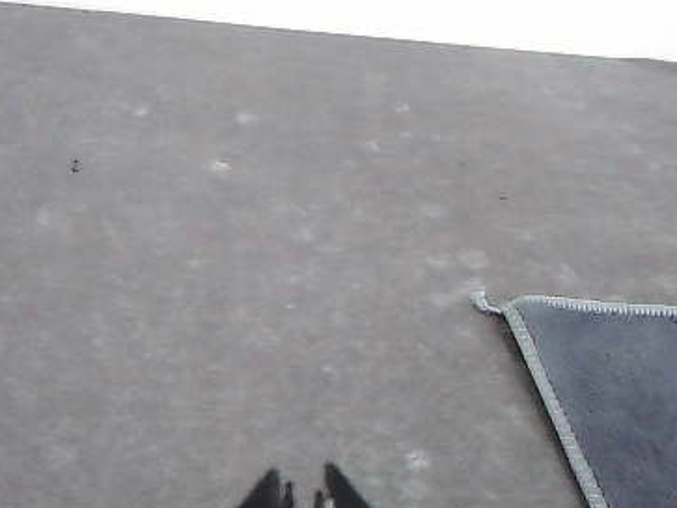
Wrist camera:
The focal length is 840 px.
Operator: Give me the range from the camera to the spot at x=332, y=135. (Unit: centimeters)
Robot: About 54.0 cm
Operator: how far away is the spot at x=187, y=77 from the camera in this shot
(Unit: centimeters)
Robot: About 59.5 cm
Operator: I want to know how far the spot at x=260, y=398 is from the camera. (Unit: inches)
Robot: About 12.3 in
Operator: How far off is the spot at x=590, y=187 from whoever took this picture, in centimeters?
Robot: About 52.6 cm
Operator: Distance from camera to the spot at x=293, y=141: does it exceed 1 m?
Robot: No
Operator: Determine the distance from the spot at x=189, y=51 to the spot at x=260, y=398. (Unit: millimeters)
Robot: About 395 mm
